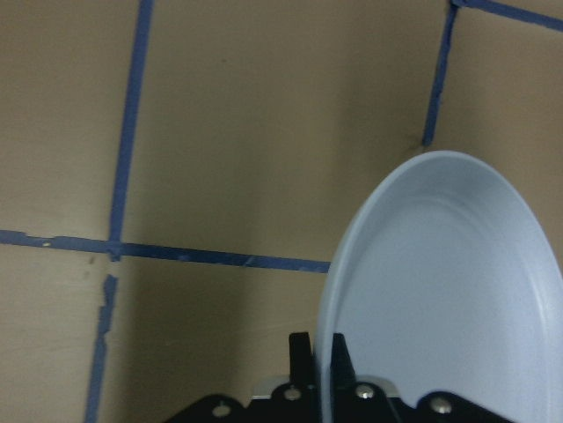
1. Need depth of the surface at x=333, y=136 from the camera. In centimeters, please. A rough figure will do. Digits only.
34
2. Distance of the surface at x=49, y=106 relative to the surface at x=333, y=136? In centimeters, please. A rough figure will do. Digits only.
22
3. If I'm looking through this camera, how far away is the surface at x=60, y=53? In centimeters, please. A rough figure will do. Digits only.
29
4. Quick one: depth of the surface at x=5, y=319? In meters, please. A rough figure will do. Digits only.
0.31
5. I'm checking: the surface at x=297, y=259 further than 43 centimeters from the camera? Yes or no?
no
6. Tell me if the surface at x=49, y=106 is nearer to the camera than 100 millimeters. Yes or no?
no
